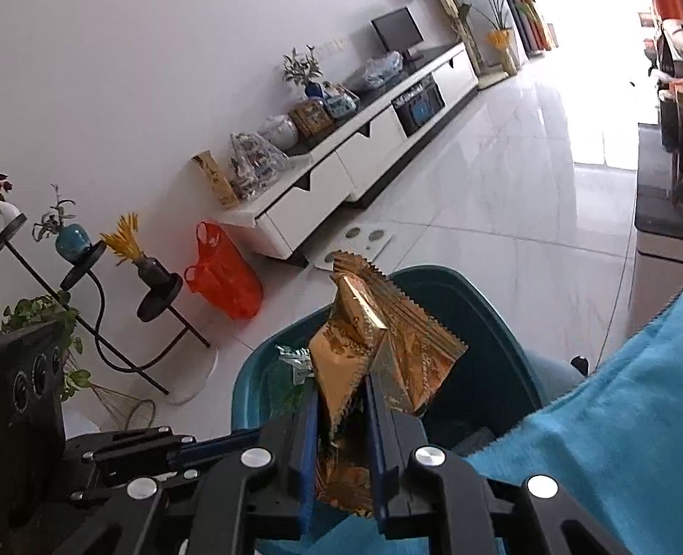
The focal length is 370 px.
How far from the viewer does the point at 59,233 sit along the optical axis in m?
1.01

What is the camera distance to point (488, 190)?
4.806 ft

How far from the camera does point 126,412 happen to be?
141.9 centimetres

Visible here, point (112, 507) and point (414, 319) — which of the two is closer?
point (112, 507)

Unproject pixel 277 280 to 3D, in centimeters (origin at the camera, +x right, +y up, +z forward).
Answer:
(-28.6, -1.4, 164.7)

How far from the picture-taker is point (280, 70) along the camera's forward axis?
5.505ft

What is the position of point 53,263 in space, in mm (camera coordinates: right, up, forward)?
(-1176, 74, 1173)

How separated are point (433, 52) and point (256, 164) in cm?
157.5

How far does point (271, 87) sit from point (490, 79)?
171.2cm

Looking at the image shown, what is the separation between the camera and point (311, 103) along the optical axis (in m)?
1.67

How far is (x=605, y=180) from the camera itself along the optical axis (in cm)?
118.7

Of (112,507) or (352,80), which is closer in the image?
(112,507)

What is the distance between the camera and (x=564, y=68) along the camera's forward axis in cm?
215.3

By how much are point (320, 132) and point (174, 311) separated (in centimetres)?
103.5

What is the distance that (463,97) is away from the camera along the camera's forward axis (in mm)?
2176

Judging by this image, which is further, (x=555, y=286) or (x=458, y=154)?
(x=458, y=154)

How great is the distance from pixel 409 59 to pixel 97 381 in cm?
256.1
